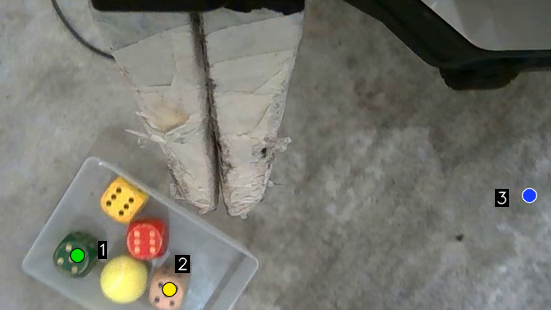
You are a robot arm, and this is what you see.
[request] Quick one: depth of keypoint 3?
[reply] 620mm
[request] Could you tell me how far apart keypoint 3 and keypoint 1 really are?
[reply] 669mm
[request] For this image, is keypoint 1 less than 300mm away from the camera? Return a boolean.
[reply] false
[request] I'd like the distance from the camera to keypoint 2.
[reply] 520mm
